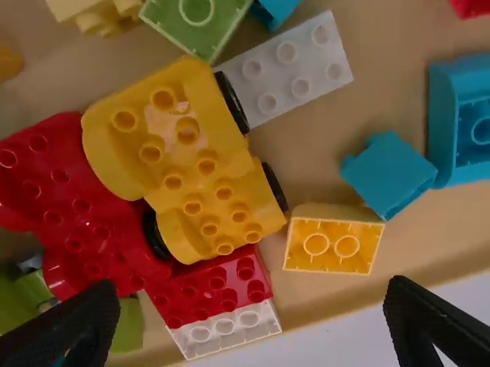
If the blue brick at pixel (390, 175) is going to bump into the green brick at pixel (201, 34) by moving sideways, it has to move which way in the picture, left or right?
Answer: Left
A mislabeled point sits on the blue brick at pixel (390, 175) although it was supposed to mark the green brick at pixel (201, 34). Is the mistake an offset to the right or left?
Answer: Right
